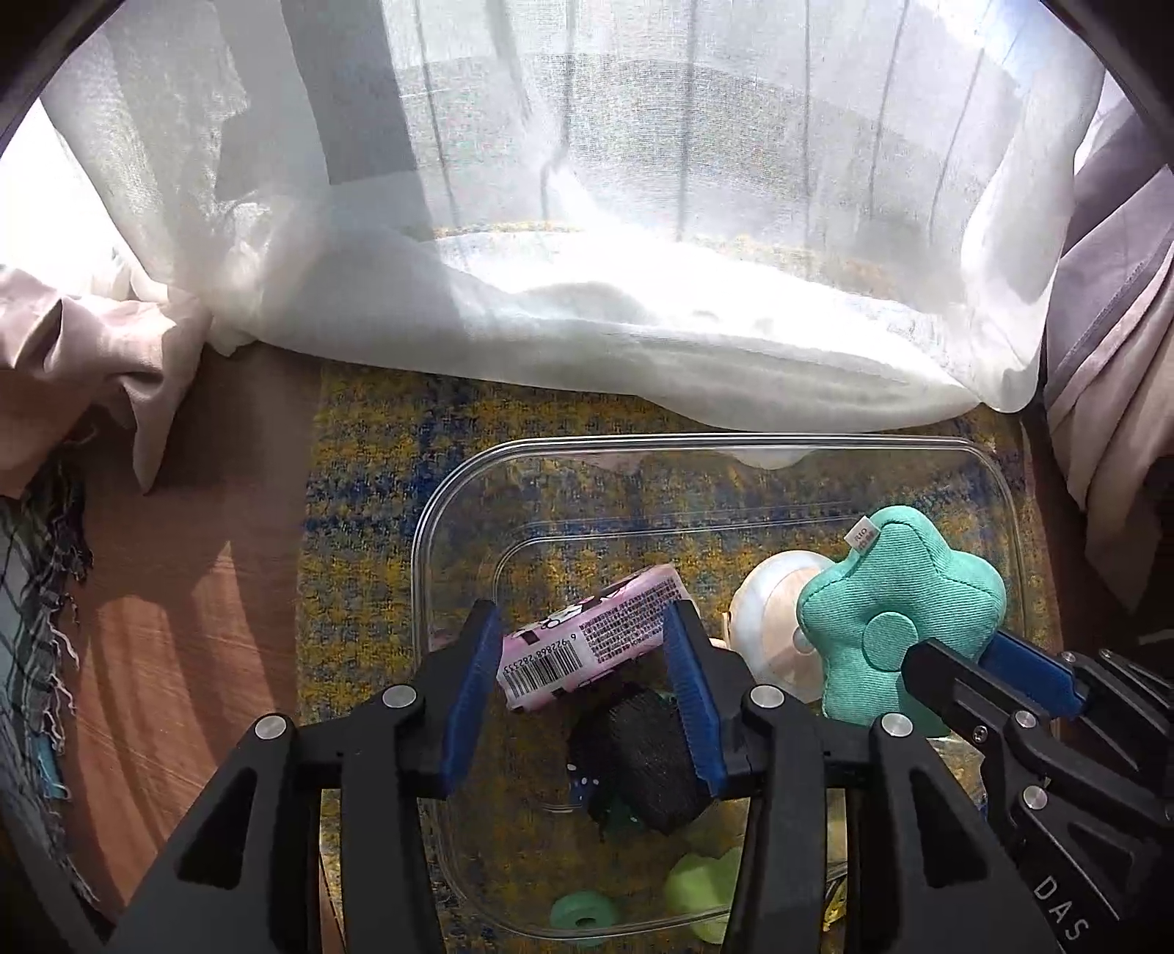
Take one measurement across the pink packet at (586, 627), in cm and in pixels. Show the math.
Physical size ~ 2.5 cm
Edges: (574, 603), (608, 671)
Size in the image = sqrt((608 - 574)**2 + (671 - 603)**2) = 76 px
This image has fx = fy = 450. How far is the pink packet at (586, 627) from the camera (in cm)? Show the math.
Depth = focal length * physical size / size in the image = 450 * 2.5 / 76 = 14.8 cm
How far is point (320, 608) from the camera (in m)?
0.185
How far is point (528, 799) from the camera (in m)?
0.166
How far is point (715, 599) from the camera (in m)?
0.195
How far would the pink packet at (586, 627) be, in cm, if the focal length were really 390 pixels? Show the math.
Depth = focal length * physical size / size in the image = 390 * 2.5 / 76 = 12.8 cm
